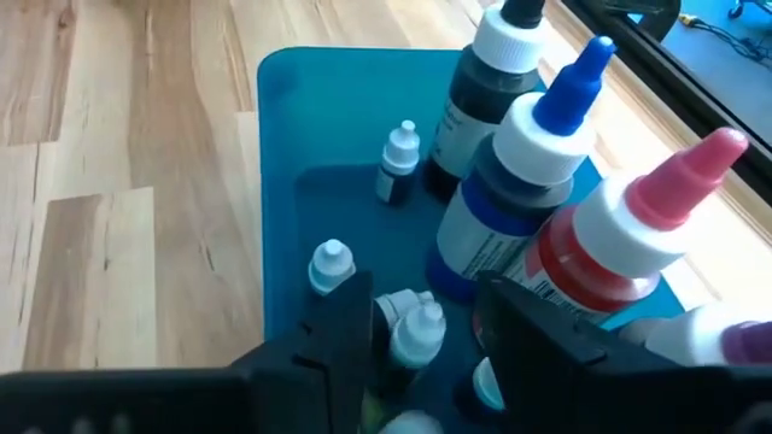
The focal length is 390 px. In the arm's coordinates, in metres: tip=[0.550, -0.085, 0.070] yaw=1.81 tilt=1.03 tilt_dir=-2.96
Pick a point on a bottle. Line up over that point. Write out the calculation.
Bottle: at (513, 191)
Going straight down, the gripper lands at: (416, 324)
Gap right in the picture ≈ 0.026 m
Gap up in the picture ≈ 0.030 m
Picture right, in the arm's axes = (cos(yaw), sin(yaw)) = (cos(1.81), sin(1.81)) = (-0.237, 0.972)
Picture up, in the arm's axes = (-sin(yaw), cos(yaw)) = (-0.972, -0.237)
Move = gap right × picture right + gap up × picture up = 0.026 × (-0.237, 0.972) + 0.030 × (-0.972, -0.237) = (-0.035, 0.018) m
Goal = tip + move = (0.550, -0.085) + (-0.035, 0.018) = (0.515, -0.067) m
Distance to move = √((-0.035)² + 0.018²) = 0.039 m
Lined up before moving (within 0.02 m)? 0.039 ≥ 0.02, so no
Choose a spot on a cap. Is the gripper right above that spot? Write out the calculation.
Cap: at (561, 109)
Going straight down, the gripper lands at: (416, 324)
Gap right in the picture ≈ 0.032 m
Gap up in the picture ≈ 0.037 m
Picture right, in the arm's axes = (cos(yaw), sin(yaw)) = (cos(1.81), sin(1.81)) = (-0.237, 0.972)
Picture up, in the arm's axes = (-sin(yaw), cos(yaw)) = (-0.972, -0.237)
Move = gap right × picture right + gap up × picture up = 0.032 × (-0.237, 0.972) + 0.037 × (-0.972, -0.237) = (-0.044, 0.022) m
Goal = tip + move = (0.550, -0.085) + (-0.044, 0.022) = (0.506, -0.063) m
Distance to move = √((-0.044)² + 0.022²) = 0.049 m
Lined up (within 0.02 m)? 0.049 ≥ 0.02, so no
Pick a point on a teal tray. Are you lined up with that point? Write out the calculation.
Teal tray: at (339, 94)
Going straight down, the gripper lands at: (416, 324)
Gap right in the picture ≈ -0.036 m
Gap up in the picture ≈ 0.107 m
Picture right, in the arm's axes = (cos(yaw), sin(yaw)) = (cos(1.81), sin(1.81)) = (-0.237, 0.972)
Picture up, in the arm's axes = (-sin(yaw), cos(yaw)) = (-0.972, -0.237)
Move = gap right × picture right + gap up × picture up = -0.036 × (-0.237, 0.972) + 0.107 × (-0.972, -0.237) = (-0.095, -0.060) m
Goal = tip + move = (0.550, -0.085) + (-0.095, -0.060) = (0.455, -0.145) m
Distance to move = √((-0.095)² + (-0.060)²) = 0.112 m
Lined up (within 0.02 m)? 0.112 ≥ 0.02, so no
